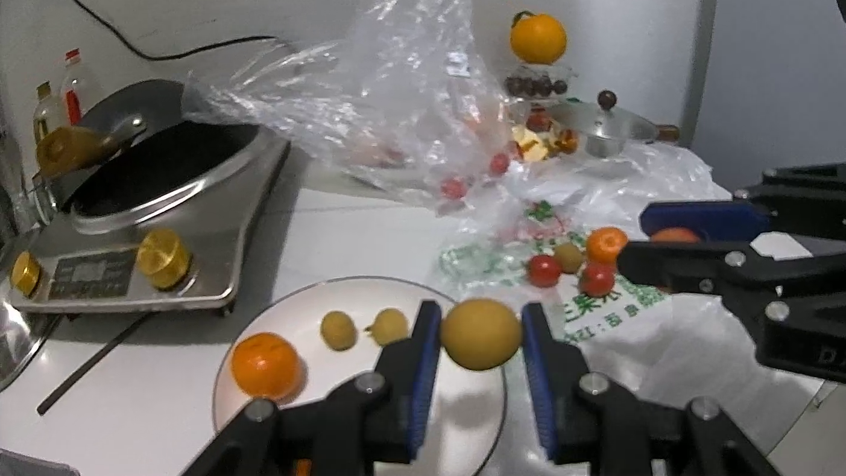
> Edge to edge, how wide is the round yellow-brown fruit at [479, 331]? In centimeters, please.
2.4 cm
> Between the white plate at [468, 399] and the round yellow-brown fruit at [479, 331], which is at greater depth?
the white plate
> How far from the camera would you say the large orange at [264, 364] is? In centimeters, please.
17.5 cm
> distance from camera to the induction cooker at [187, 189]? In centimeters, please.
25.1 cm
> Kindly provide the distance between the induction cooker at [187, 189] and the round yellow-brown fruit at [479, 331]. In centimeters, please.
30.0 cm
